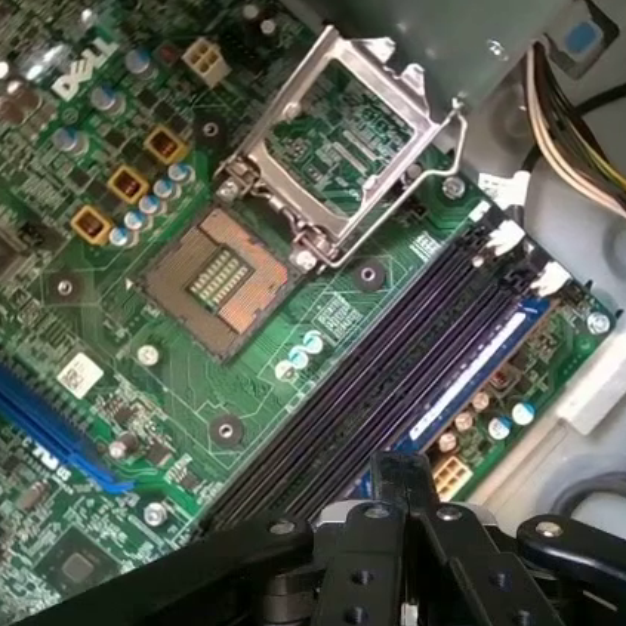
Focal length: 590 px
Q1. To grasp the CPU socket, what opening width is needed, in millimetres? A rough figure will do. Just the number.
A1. 41

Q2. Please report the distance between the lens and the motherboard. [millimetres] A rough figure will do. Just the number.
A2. 196

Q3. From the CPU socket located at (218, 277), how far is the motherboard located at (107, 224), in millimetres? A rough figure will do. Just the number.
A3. 41

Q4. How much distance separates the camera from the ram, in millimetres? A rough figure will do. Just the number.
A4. 186

